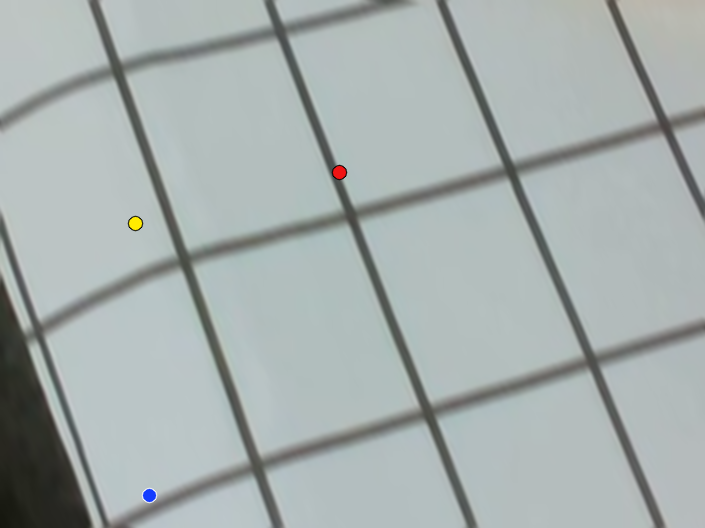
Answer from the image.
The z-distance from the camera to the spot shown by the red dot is 0.37 m.
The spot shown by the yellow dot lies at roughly 0.36 m from the camera.
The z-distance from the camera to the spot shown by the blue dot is 0.34 m.
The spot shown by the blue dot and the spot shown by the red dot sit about 0.09 m from each other.
